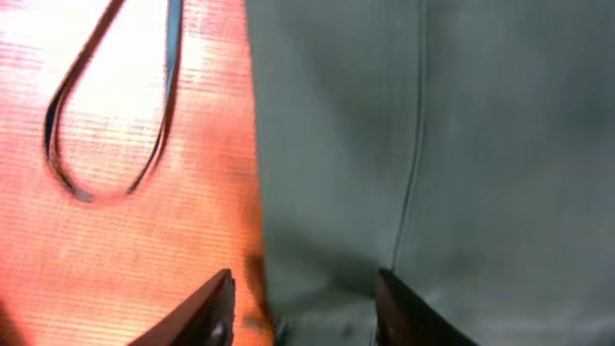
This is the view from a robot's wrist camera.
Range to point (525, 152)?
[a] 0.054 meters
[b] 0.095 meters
[b]
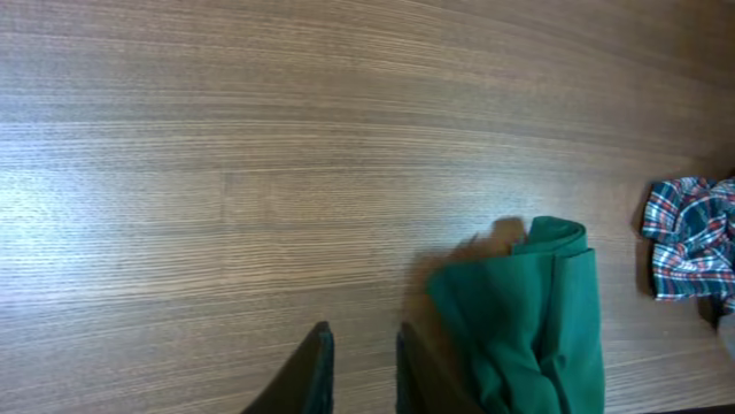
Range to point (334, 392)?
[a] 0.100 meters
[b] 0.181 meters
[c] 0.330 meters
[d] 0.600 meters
[c]
